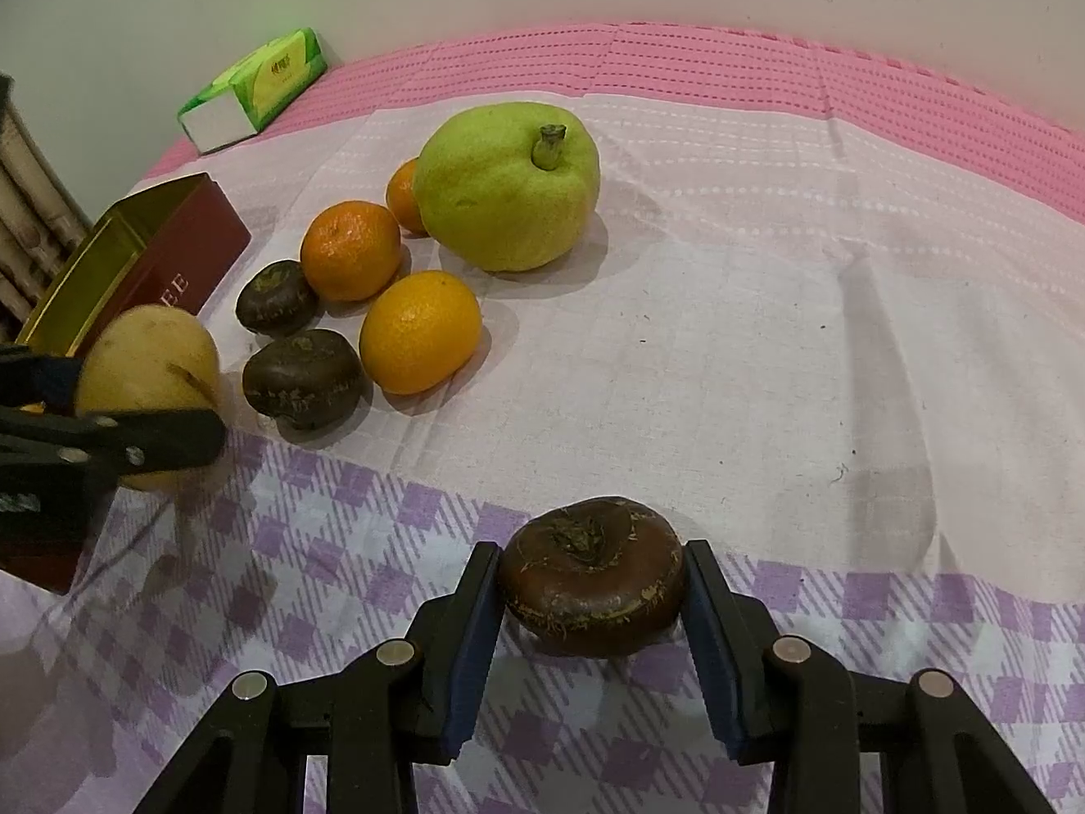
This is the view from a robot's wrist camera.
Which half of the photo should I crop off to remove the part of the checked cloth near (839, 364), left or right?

Right

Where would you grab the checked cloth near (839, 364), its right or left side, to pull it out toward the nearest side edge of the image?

Right

